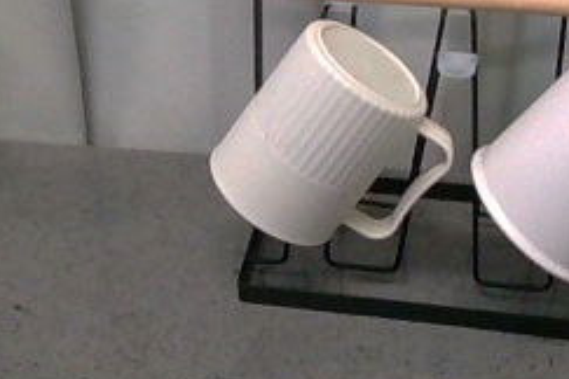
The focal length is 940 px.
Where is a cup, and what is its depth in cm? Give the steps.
Position in the image: (340, 111)
Edges: (270, 235), (404, 63)
Span in the image = √((404 - 270)² + (235 - 63)²) = 218 px
True span ≈ 11.5 cm
Distance from the camera = focal length · true span / span in the image = 940 · 11.5 / 218 = 49.6 cm
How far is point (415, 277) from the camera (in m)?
0.561
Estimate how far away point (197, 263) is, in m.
0.577
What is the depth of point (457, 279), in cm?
55.9
